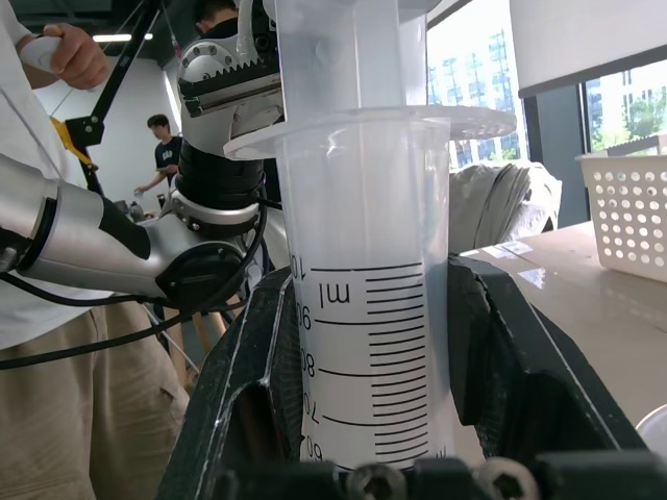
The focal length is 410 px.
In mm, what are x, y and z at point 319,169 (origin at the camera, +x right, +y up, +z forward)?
(-2, 16, 79)

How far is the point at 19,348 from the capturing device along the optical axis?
52.5 cm

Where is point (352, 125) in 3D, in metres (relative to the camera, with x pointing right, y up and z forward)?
(0.005, 0.023, 0.076)

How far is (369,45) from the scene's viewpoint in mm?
80

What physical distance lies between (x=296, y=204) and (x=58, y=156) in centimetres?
57.5

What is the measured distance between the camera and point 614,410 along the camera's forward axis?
0.059m

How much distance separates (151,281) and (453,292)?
275 mm

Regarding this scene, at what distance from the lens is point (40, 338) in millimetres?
551

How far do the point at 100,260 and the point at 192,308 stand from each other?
0.254 feet

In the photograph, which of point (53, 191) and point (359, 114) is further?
point (53, 191)

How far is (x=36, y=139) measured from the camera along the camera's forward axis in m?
0.492

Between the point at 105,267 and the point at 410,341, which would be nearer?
the point at 410,341

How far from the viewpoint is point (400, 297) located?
0.079 metres

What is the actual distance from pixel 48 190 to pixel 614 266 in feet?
1.905

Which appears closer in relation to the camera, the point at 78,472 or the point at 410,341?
the point at 410,341

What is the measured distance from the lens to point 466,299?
75 mm

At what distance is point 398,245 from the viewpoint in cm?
7.8

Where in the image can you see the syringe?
(364, 344)
